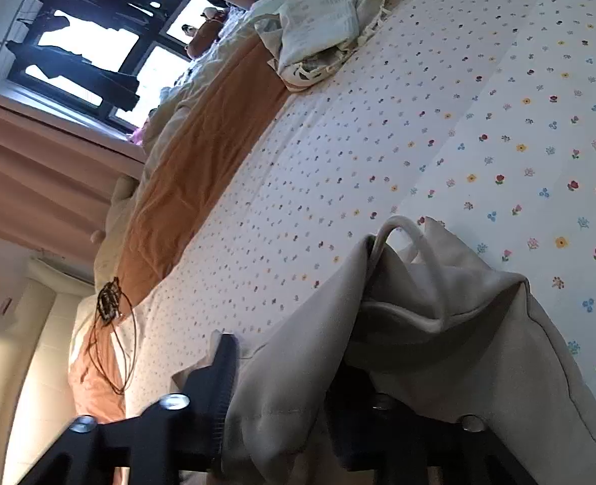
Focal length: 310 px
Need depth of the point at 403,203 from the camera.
The point at 403,203 sits about 0.241 m away.
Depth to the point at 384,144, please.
The depth is 0.297 m.
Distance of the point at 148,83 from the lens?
1.960 m from the camera.
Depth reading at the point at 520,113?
0.173 m or so.
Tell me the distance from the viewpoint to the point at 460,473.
Looks like 0.050 m.
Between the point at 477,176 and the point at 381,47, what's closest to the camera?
It's the point at 477,176.
